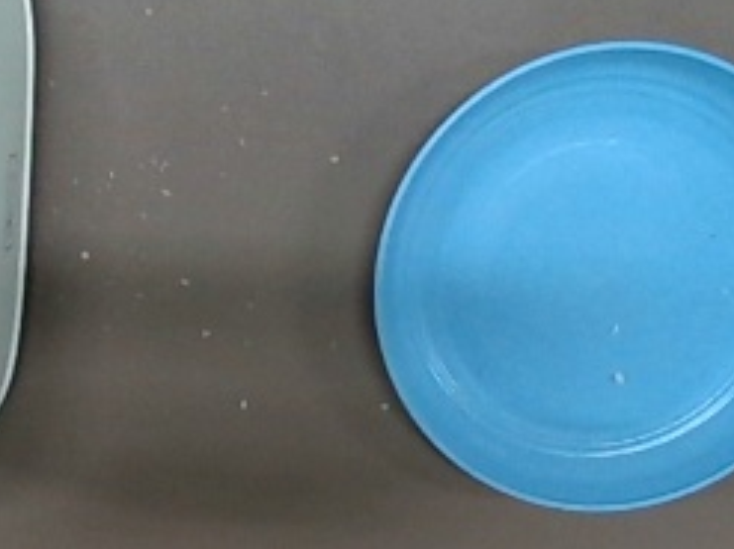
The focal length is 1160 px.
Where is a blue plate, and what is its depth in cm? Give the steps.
Pixel: (613, 277)
Endpoints: (613, 45), (613, 508)
Size in pixels = 508 − 45 = 463 px
Real size ≈ 19.7 cm
Depth = focal length × real size ÷ size in pixels = 1160 × 19.7 ÷ 463 = 49.4 cm
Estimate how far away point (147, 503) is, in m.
0.53
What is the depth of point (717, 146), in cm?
47.7
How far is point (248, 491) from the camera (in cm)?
52.4
